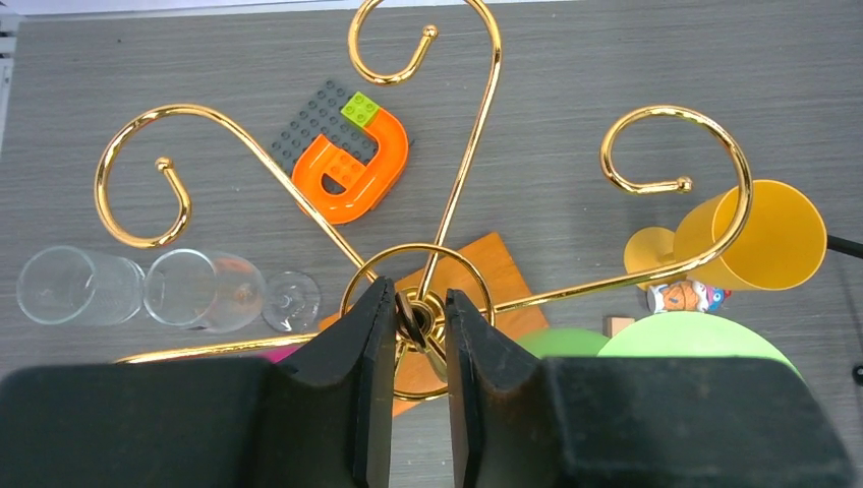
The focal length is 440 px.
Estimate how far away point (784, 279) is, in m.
0.326
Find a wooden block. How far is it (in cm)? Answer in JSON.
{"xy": [486, 253], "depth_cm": 46.9}
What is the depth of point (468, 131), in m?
0.516
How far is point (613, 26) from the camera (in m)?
0.538
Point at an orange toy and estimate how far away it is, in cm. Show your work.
Position in the image: (366, 182)
Opposite edges: (322, 134), (387, 191)
Size in the image = √((387 − 322)² + (191 − 134)²) = 86 px
Actual size ≈ 10.1 cm
Depth = focal length × actual size ÷ size in the image = 440 × 10.1 ÷ 86 = 51.7 cm
